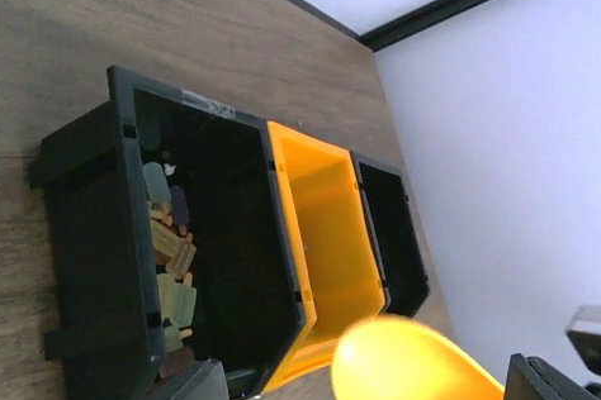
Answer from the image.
Can you tell me whether the yellow bin at (331, 251) is within 21cm of the gripper's fingertips in a straight line?
No
With the black bin at (247, 320) as the reference, is the yellow bin at (331, 251) down or up on screen?
Up
Would the fingertips move past the black bin at (247, 320) with the gripper advancing 9cm?
No
